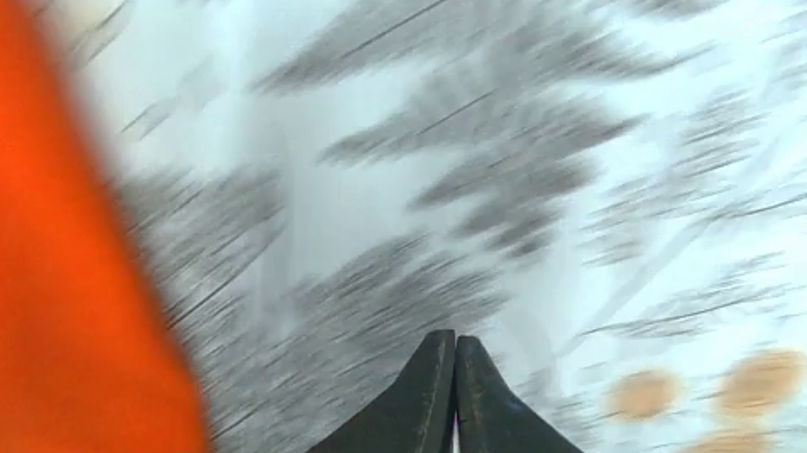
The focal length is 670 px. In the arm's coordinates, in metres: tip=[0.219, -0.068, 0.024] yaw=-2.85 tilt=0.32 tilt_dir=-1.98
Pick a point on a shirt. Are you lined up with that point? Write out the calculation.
Shirt: pixel (17, 229)
Spot straight below the gripper: (445, 319)
Offset right in the image ~ -0.081 m
Offset up in the image ~ 0.038 m
Image right, in the arm's axes = (cos(yaw), sin(yaw)) = (cos(-2.85), sin(-2.85)) = (-0.958, -0.287)
Image up, in the arm's axes = (-sin(yaw), cos(yaw)) = (0.287, -0.958)
Move = offset right * image right + offset up * image up = -0.081 * (-0.958, -0.287) + 0.038 * (0.287, -0.958) = (0.089, -0.013) m
Target = tip + move = (0.219, -0.068) + (0.089, -0.013) = (0.308, -0.081) m
Length of the move = sqrt(0.089**2 + (-0.013)**2) = 0.090 m
Lined up (within 0.02 m)? 0.090 >= 0.02, so no
